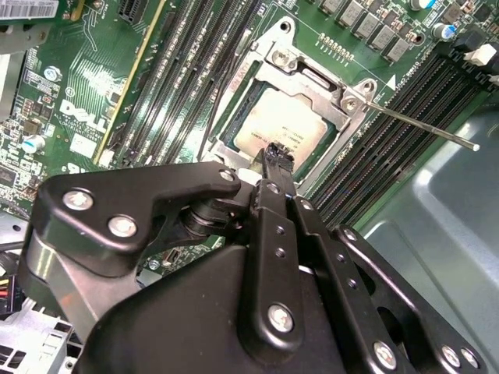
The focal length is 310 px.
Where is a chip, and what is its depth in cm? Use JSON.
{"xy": [283, 118], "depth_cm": 16.9}
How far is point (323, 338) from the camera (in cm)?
7.2
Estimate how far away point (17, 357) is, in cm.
20.1
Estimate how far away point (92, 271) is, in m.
0.07
